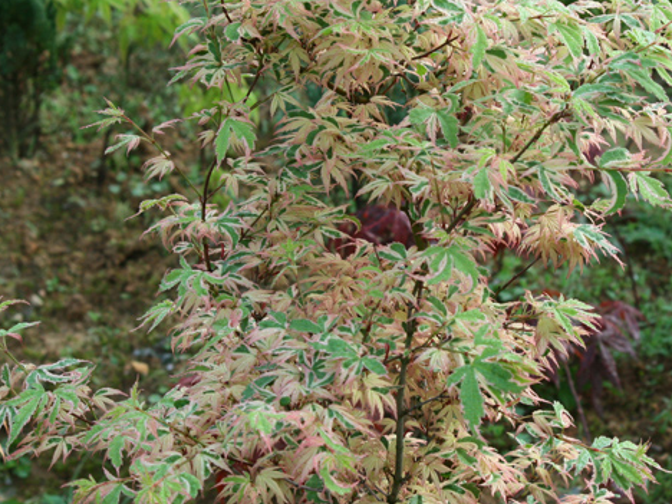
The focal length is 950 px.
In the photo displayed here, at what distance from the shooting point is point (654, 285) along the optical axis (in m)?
4.39

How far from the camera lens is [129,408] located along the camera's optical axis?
189 cm

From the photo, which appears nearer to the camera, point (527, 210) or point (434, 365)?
point (434, 365)

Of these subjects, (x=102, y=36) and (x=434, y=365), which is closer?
(x=434, y=365)

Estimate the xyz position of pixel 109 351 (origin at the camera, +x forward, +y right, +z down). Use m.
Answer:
(4.39, -1.02, 0.45)

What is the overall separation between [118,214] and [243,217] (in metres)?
2.94

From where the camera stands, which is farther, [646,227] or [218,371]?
[646,227]

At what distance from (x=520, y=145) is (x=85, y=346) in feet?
9.87

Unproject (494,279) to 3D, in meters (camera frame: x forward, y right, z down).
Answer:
(4.52, 0.75, 0.13)

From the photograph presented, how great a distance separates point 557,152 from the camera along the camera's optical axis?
1.85 m

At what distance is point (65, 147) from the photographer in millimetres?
5355

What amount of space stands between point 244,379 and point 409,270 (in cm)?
43

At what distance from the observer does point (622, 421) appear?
3766 millimetres

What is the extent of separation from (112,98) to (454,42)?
3.92 m

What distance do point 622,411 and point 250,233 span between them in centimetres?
222

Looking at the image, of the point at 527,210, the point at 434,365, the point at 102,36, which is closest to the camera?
the point at 434,365

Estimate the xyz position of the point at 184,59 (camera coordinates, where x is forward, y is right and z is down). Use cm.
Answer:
(537, -85, -108)

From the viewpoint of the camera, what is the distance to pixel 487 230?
1941 millimetres

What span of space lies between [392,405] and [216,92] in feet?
8.23

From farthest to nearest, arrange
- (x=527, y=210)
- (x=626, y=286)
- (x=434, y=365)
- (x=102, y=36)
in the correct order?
(x=102, y=36), (x=626, y=286), (x=527, y=210), (x=434, y=365)

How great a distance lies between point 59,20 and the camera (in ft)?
16.1

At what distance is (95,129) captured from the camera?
5491 millimetres

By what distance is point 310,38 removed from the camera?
197 centimetres
